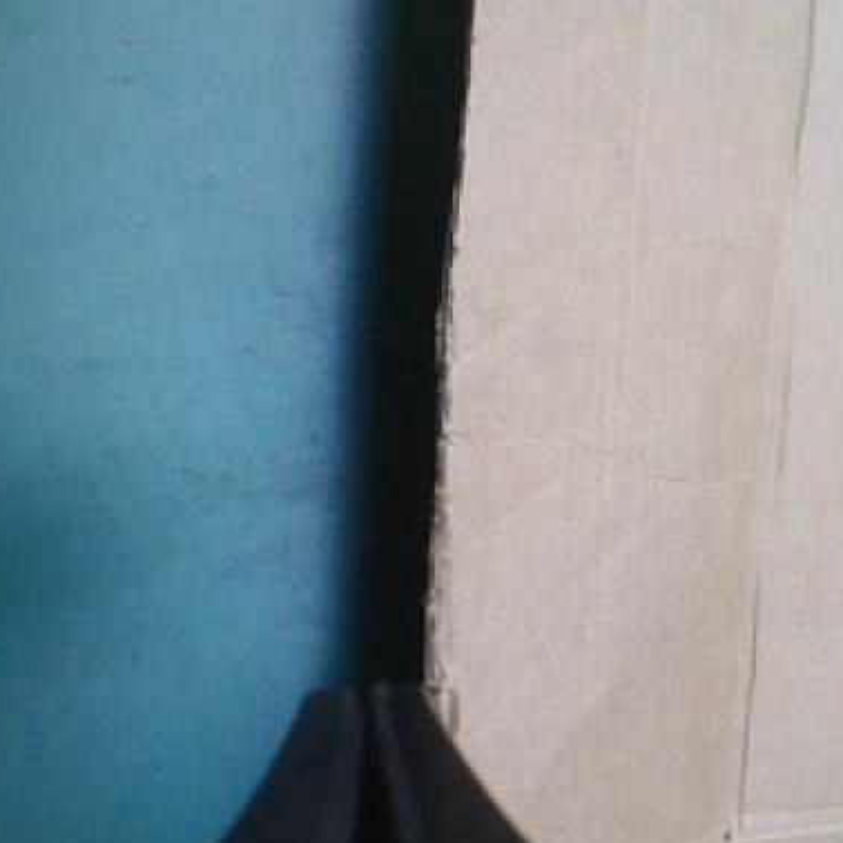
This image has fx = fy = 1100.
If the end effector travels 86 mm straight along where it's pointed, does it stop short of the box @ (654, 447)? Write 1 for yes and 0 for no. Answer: 1
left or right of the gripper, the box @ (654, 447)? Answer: right
